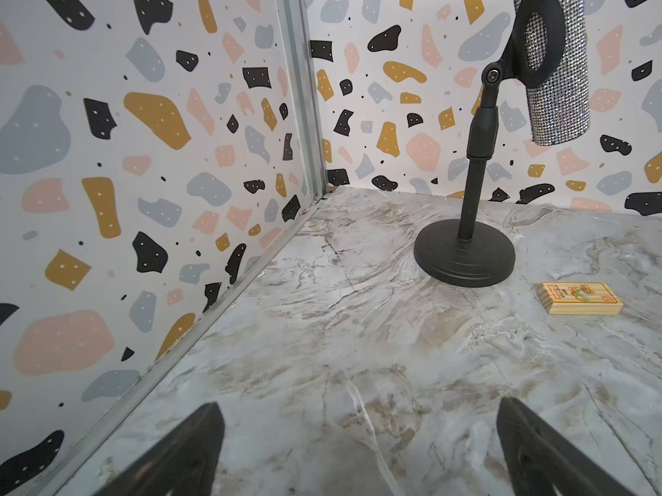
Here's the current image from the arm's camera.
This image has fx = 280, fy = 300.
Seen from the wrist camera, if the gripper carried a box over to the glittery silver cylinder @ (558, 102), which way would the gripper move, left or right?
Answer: right
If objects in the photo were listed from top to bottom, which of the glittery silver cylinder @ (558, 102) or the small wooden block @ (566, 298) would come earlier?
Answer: the glittery silver cylinder
